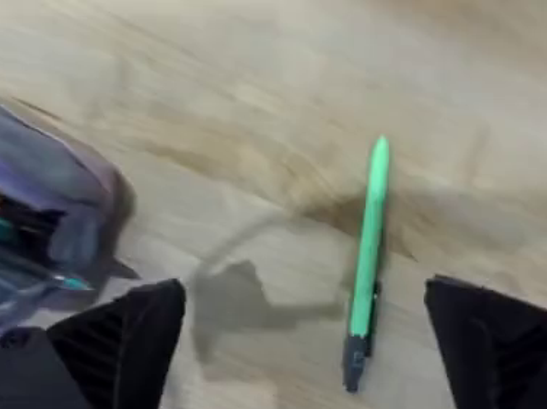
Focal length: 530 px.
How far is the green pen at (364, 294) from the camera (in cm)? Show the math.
Real span ≈ 14.5 cm
Edge pixels: (351, 392), (386, 139)
Span in pixels = √((386 - 351)² + (392 - 139)²) = 255 px
Depth = focal length × real span / span in pixels = 530 × 14.5 / 255 = 30.1 cm
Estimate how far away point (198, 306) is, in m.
0.308
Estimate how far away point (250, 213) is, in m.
0.307
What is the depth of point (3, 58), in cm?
30.6
